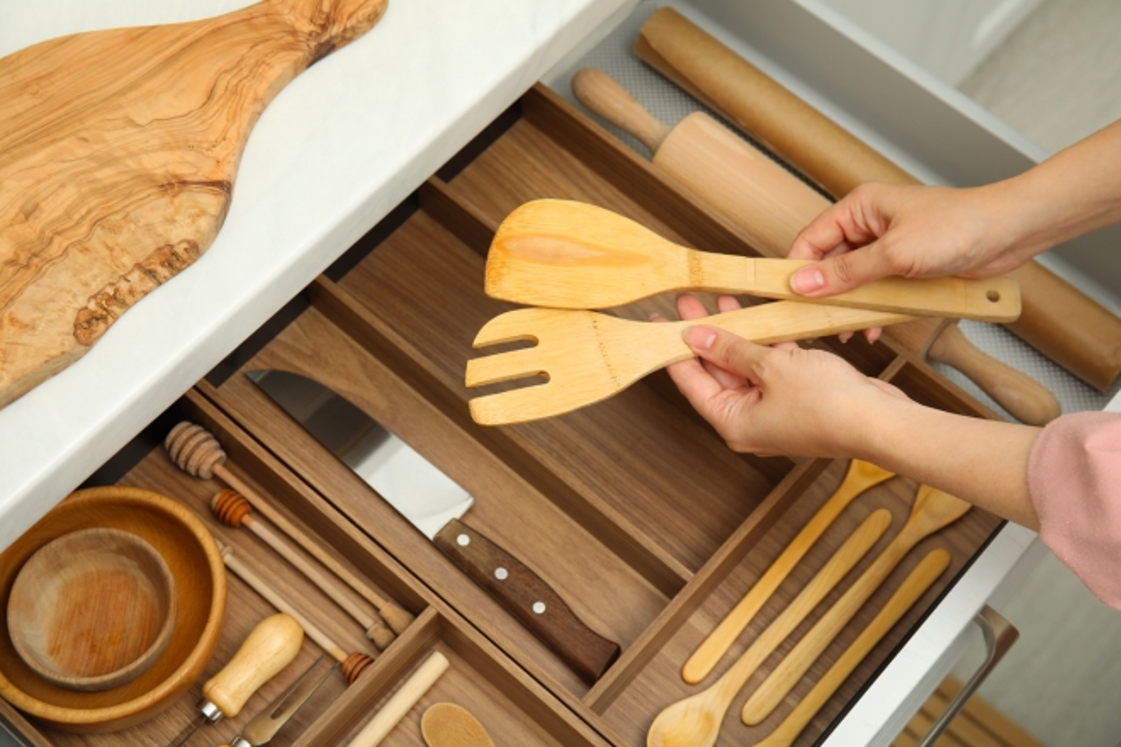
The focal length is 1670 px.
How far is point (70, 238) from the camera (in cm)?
84.7
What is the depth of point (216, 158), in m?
0.875
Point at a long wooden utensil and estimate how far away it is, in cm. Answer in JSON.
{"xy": [659, 267], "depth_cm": 98.6}
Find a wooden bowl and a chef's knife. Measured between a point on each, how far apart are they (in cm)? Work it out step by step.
Wooden bowl: at (92, 610), depth ≈ 96.6 cm
Chef's knife: at (437, 513), depth ≈ 104.8 cm
Gap across the image ≈ 19.9 cm
Depth gap = 104.8 − 96.6 = 8.2 cm
Distance = √(gap across the image² + depth gap²) = √(19.9² + 8.2²) = 21.5 cm
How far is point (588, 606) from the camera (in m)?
1.043
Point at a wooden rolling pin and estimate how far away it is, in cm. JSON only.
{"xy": [783, 219], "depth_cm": 111.2}
